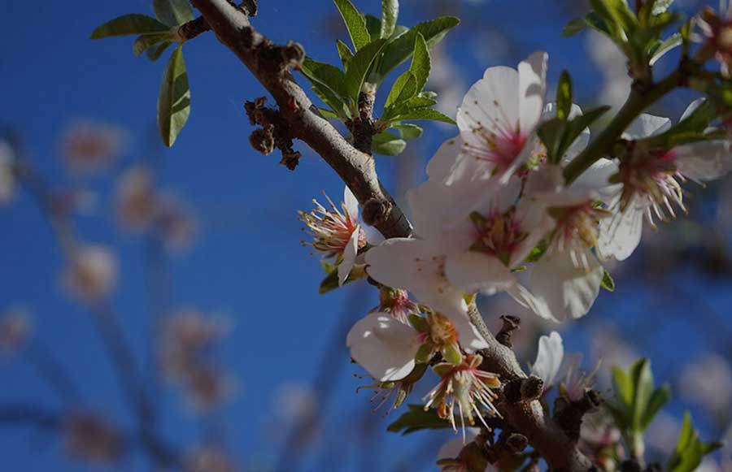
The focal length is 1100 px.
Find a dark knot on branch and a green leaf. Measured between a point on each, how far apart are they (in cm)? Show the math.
Dark knot on branch: pixel (271, 132), depth ≈ 26.0 cm
Green leaf: pixel (173, 98), depth ≈ 27.7 cm
Gap in the image plane ≈ 2.8 cm
Depth gap = 27.7 − 26.0 = 1.7 cm
Distance = √(gap in the image plane² + depth gap²) = √(2.8² + 1.7²) = 3.3 cm
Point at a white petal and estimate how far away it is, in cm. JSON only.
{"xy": [416, 273], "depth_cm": 23.6}
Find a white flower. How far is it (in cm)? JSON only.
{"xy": [502, 118], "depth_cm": 25.1}
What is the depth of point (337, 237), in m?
0.287
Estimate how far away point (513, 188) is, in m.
0.230
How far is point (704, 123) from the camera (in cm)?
23.5
